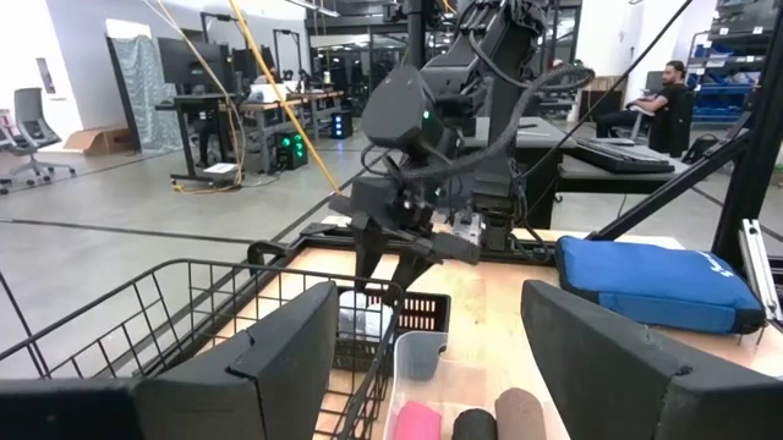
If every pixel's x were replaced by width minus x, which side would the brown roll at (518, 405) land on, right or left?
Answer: left
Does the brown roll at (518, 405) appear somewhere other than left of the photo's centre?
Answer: yes
